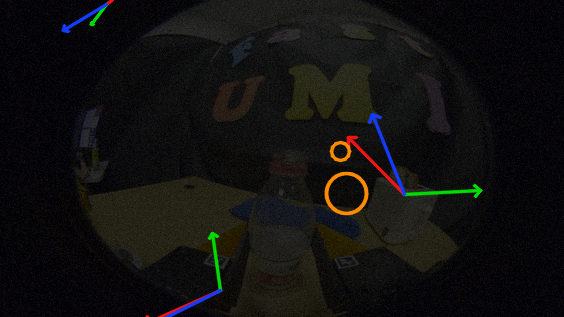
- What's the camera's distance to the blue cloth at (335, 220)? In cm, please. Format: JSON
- {"value_cm": 33.3}
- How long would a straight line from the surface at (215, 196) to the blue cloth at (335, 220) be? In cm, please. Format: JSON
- {"value_cm": 45.0}
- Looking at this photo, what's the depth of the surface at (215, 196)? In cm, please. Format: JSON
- {"value_cm": 51.1}
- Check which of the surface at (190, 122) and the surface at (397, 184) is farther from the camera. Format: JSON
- {"value": "surface at (190, 122)"}
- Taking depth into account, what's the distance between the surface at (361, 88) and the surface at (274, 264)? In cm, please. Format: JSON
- {"value_cm": 60.6}
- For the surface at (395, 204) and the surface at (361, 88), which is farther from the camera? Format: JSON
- {"value": "surface at (361, 88)"}
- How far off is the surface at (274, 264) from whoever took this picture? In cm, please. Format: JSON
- {"value_cm": 9.7}
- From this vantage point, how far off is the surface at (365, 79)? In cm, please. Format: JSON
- {"value_cm": 39.2}
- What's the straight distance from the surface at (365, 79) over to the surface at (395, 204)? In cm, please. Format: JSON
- {"value_cm": 50.9}
